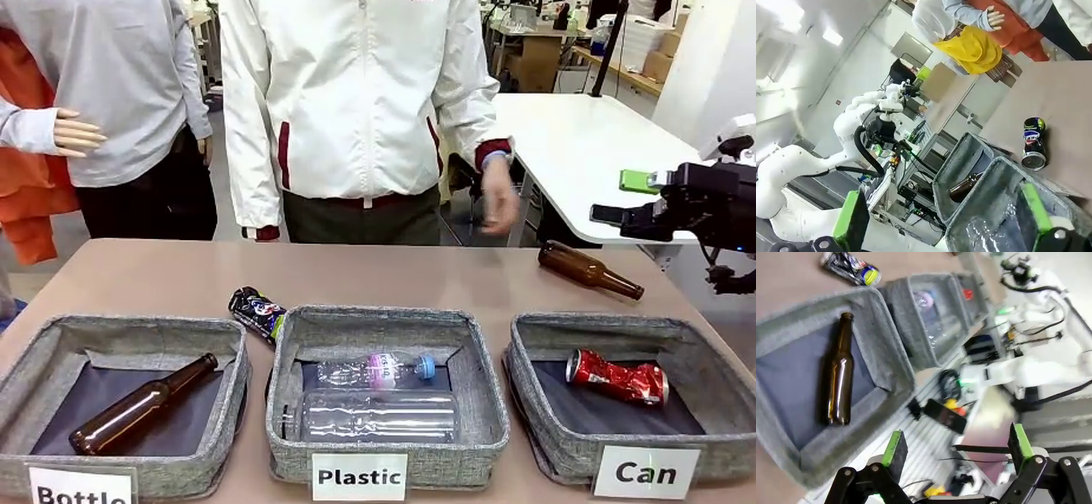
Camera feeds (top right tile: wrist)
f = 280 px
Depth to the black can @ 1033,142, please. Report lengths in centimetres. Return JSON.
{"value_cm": 59.9}

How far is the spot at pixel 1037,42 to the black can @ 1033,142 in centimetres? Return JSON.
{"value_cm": 72.5}

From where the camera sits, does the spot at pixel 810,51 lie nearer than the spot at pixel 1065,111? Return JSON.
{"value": false}

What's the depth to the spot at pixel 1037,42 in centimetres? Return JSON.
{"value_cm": 114.0}

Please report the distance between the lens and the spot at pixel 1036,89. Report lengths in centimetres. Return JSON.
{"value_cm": 82.9}

